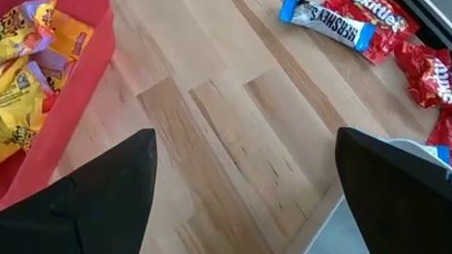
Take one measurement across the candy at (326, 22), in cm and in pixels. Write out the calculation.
Real size: about 9.1 cm
Edge pixels: (283, 5), (370, 40)
Size in the image = sqrt((370 - 283)^2 + (40 - 5)^2) = 94 px
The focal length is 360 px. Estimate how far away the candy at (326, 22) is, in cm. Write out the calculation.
Depth = focal length * real size / size in the image = 360 * 9.1 / 94 = 34.9 cm
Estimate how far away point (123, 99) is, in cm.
33.3
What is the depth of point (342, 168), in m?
0.10
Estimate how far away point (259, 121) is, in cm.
33.1
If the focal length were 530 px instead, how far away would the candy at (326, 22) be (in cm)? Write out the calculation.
Depth = focal length * real size / size in the image = 530 * 9.1 / 94 = 51.3 cm
